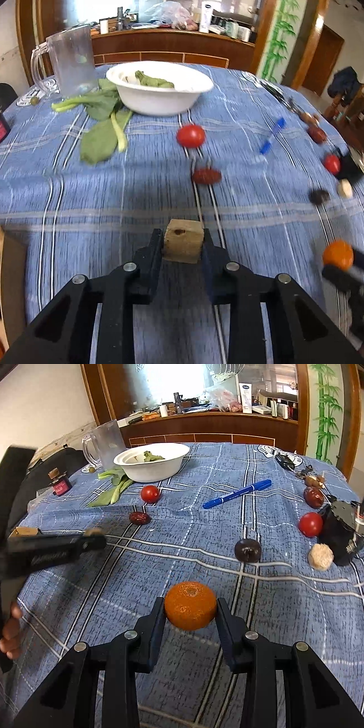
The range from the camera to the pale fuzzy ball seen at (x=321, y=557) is 130 millimetres.
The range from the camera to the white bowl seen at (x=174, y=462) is 283 millimetres.
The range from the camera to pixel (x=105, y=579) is 180 millimetres.
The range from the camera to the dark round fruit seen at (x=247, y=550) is 154 millimetres.
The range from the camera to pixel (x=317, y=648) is 88 millimetres.
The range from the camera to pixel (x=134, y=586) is 168 millimetres.
